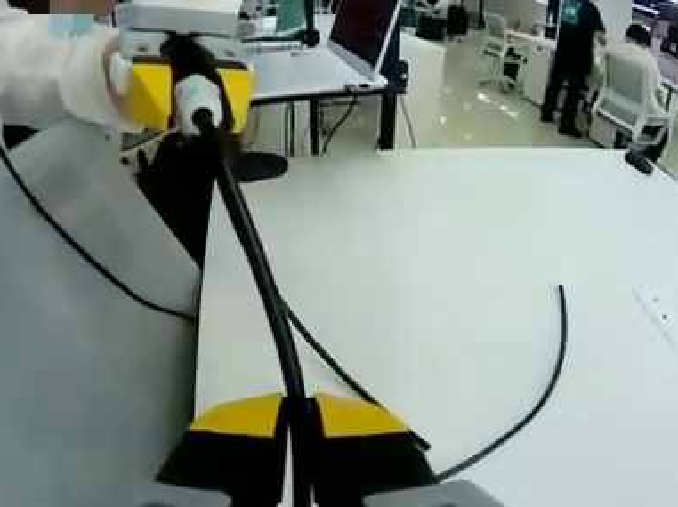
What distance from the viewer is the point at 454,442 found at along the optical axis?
28.5 centimetres

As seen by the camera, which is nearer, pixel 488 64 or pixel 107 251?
pixel 107 251

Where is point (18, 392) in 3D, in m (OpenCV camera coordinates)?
(-0.215, 0.101, 0.174)

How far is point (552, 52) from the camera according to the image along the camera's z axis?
10.350ft

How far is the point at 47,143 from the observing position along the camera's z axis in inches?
9.63

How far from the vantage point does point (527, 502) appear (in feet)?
0.764

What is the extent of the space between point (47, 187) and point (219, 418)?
27.8 cm

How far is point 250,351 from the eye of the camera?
0.353 metres

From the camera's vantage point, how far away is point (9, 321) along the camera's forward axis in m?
0.185

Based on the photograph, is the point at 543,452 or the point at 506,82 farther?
the point at 506,82

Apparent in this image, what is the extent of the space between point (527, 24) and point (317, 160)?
6044mm

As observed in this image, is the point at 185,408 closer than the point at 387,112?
Yes

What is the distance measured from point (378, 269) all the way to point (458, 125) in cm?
298.3

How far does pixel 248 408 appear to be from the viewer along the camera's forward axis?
0.327 ft

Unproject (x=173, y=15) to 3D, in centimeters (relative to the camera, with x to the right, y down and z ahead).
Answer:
(-10.7, -15.8, 19.5)

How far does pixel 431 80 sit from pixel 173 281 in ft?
6.457

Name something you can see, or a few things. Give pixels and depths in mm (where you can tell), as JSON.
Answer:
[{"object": "cable", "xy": [266, 280]}, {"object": "gland", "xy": [201, 109], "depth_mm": 152}]

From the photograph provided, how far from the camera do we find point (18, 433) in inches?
6.34
